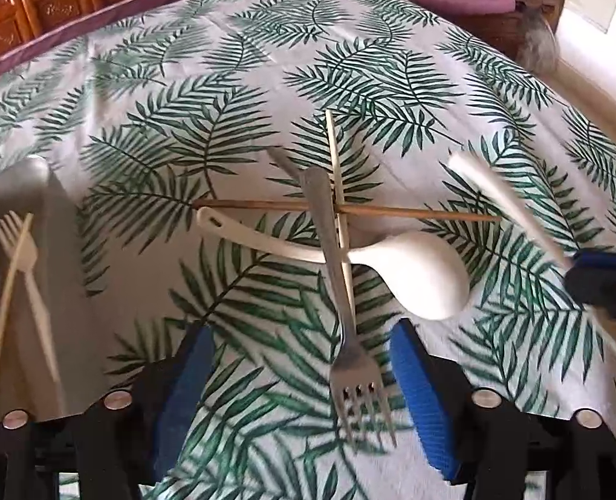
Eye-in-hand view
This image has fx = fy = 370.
how far away is the brown chopstick seen at <424, 215> from the camera in this shot
Answer in a sentence.
From where the picture was taken, the brown chopstick seen at <424, 215> is about 244mm away.
how far away is the white ladle seen at <399, 267> from the camera in this shot
Answer in a sentence.
From where the picture was taken, the white ladle seen at <399, 267> is about 200mm away.
how far away is the pale chopstick seen at <338, 179> from the camera in this shot
Answer in a sentence.
From where the picture was taken, the pale chopstick seen at <338, 179> is about 260mm away.
how far away is the metal fork seen at <339, 282> from the camera in this shot
Answer in a sentence.
From where the picture was taken, the metal fork seen at <339, 282> is about 209mm away.
